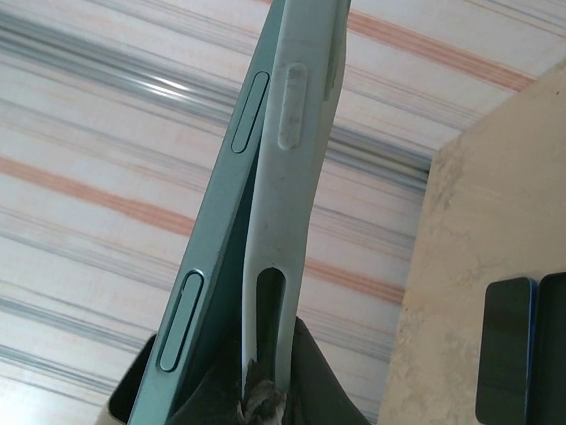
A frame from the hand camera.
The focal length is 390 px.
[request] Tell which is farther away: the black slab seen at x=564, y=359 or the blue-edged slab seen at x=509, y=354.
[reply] the blue-edged slab
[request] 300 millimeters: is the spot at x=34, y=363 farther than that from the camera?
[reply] yes
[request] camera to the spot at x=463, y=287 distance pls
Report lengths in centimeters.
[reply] about 52.6 centimeters
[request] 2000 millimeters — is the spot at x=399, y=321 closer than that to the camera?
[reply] yes
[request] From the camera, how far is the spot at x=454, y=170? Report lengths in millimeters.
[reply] about 658 millimeters
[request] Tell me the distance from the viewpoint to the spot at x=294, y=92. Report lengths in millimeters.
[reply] about 73 millimeters
